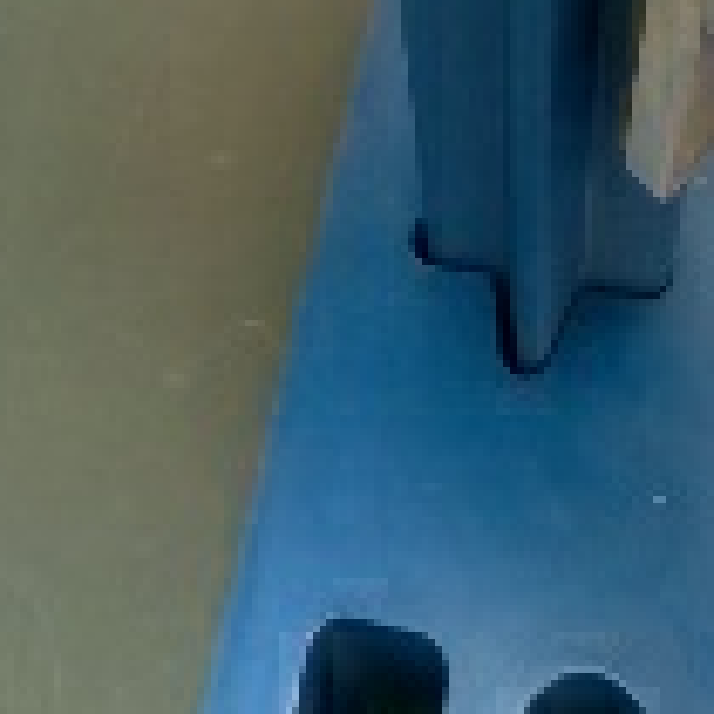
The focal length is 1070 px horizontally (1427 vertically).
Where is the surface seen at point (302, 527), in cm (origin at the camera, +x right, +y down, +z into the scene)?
(-0.8, 2.0, 17.7)

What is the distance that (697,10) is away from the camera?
0.10 meters

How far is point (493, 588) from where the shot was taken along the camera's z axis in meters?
0.17

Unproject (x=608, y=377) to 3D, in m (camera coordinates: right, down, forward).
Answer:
(0.042, 0.002, 0.174)

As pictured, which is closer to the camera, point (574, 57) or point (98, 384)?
point (574, 57)

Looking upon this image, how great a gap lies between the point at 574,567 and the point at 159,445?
0.366 ft

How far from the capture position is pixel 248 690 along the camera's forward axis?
170 millimetres

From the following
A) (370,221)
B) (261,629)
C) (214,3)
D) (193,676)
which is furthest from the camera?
(214,3)

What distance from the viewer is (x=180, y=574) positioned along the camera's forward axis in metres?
0.23

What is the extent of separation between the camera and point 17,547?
24.4cm

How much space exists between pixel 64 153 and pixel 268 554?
0.14m

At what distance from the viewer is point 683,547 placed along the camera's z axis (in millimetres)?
162

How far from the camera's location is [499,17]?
132mm

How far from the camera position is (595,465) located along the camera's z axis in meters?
0.17

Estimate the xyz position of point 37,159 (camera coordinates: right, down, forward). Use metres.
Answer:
(-0.081, -0.039, 0.281)

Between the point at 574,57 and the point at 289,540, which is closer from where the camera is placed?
the point at 574,57

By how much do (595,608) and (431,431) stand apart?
3.4cm

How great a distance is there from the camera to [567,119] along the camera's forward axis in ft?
0.44

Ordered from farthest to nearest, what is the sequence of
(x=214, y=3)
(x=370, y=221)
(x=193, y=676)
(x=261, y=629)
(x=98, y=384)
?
(x=214, y=3)
(x=98, y=384)
(x=193, y=676)
(x=370, y=221)
(x=261, y=629)

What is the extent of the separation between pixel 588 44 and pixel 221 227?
0.15m

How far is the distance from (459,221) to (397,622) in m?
0.05

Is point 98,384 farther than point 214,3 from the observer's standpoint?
No

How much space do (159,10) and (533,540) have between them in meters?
0.17
